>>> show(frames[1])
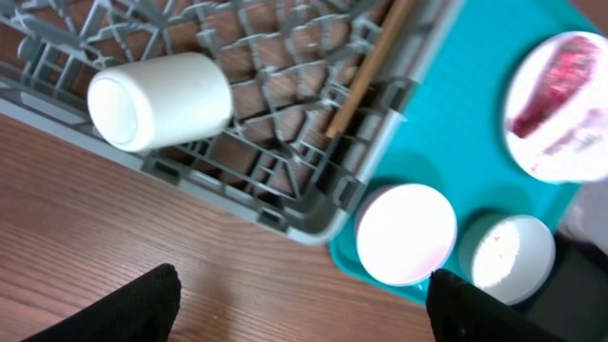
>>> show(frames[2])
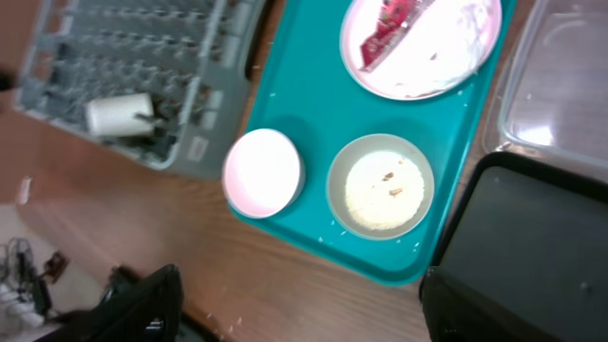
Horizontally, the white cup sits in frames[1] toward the left.
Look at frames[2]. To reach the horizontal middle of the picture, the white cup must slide right.
